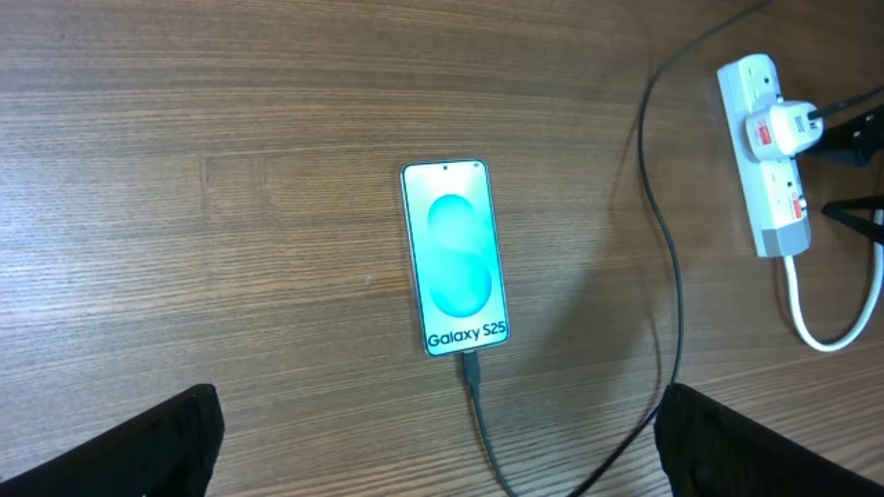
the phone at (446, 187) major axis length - 14.5 cm
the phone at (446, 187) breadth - 7.0 cm
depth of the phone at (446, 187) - 34.4 cm
